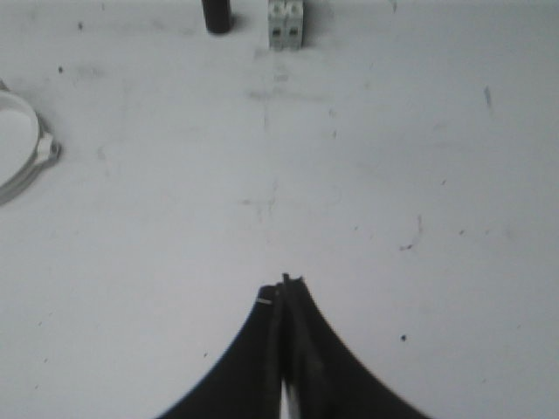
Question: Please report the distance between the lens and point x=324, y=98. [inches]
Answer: Approx. 17.3 in.

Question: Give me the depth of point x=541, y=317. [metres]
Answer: Approx. 0.333 m.

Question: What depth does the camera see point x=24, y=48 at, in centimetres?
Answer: Approx. 47.4 cm.

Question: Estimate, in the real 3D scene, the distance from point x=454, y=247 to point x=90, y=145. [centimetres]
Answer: Approx. 34.3 cm.

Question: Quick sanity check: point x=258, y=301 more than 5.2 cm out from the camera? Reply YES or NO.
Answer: YES.

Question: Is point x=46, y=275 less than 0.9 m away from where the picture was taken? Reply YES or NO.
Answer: YES.

